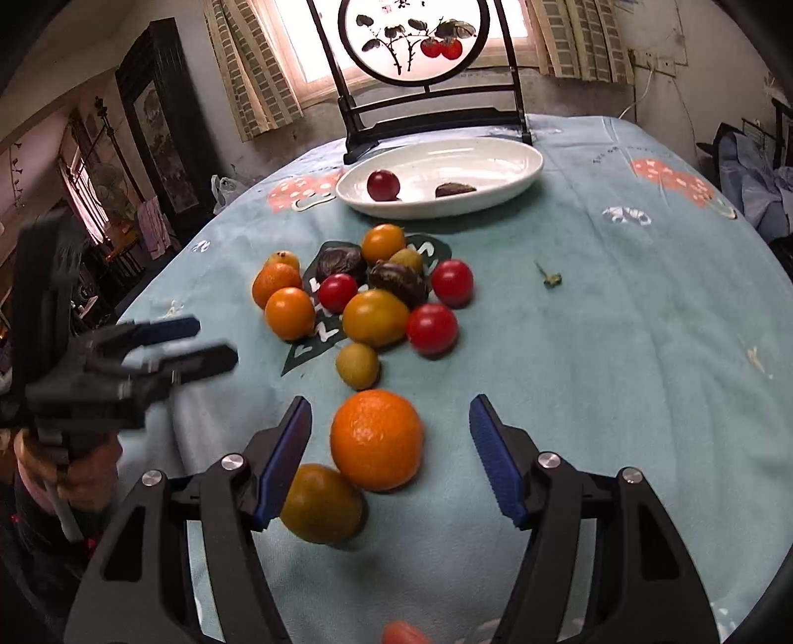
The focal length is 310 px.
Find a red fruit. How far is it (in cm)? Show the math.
Pixel: (452, 278)
Edge pixels: (446, 261), (459, 307)
Span in the image = sqrt((459 - 446)^2 + (307 - 261)^2) = 48 px
Actual span: about 3.2 cm
Depth = focal length * actual span / span in the image = 310 * 3.2 / 48 = 20.7 cm
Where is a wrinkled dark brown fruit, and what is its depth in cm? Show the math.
Pixel: (395, 278)
Edge pixels: (372, 267), (427, 297)
Span in the image = sqrt((427 - 372)^2 + (297 - 267)^2) = 63 px
Actual span: about 4.0 cm
Depth = focal length * actual span / span in the image = 310 * 4.0 / 63 = 19.7 cm
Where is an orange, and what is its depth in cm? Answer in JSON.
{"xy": [375, 430], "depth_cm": 11.4}
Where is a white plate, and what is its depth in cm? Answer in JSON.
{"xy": [499, 166], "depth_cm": 34.5}
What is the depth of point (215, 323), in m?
0.27
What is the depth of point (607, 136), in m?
0.36
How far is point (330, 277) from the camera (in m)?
0.23
